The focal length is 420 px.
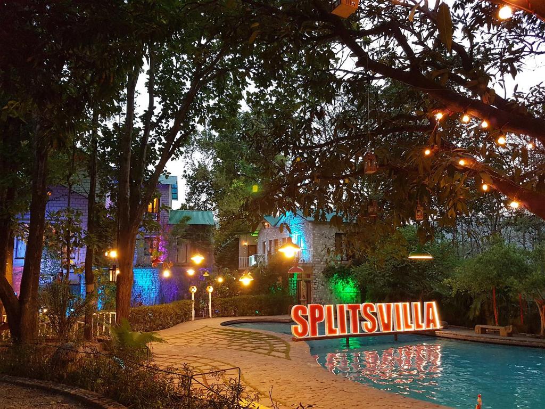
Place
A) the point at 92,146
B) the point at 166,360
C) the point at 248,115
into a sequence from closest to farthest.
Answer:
the point at 166,360, the point at 92,146, the point at 248,115

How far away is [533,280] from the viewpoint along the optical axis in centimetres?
1544

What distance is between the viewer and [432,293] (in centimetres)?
2136

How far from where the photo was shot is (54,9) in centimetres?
529

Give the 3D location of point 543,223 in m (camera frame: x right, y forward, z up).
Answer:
(16.83, 26.30, -1.17)

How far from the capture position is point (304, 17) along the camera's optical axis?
5.16 metres

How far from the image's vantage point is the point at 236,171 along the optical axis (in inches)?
1409

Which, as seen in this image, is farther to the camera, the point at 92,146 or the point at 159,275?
the point at 159,275

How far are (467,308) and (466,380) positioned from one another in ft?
33.4

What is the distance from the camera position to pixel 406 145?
23.8 ft

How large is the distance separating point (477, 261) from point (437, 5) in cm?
1505

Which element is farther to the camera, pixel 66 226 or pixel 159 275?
pixel 159 275

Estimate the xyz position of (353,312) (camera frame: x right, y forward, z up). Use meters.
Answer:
(2.73, 14.33, -3.65)

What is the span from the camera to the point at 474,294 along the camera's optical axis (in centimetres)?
1898

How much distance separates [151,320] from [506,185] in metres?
16.1

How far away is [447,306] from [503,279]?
4403 millimetres

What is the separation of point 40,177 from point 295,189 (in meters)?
6.68

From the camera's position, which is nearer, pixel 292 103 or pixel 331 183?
pixel 331 183

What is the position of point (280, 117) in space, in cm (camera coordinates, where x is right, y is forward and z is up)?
(17, 918, 188)

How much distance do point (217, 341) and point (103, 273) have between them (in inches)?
181

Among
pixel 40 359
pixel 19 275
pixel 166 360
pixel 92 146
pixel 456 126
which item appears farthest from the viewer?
pixel 19 275

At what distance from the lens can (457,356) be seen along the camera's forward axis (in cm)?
1387

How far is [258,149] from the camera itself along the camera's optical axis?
8.33 m
